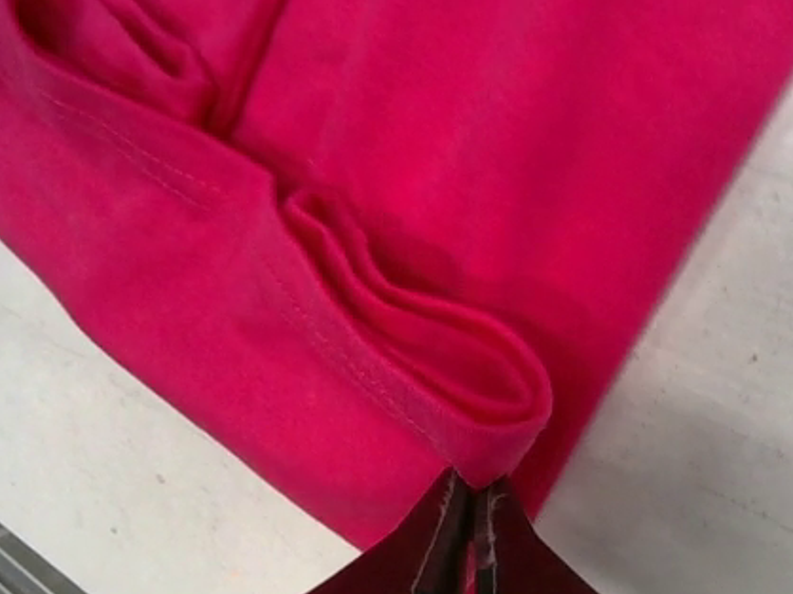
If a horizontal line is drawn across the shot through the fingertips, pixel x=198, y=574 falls below it.
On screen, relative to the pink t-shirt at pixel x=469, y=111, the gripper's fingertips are lower.
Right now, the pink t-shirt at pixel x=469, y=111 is 7.9 cm from the gripper tips.
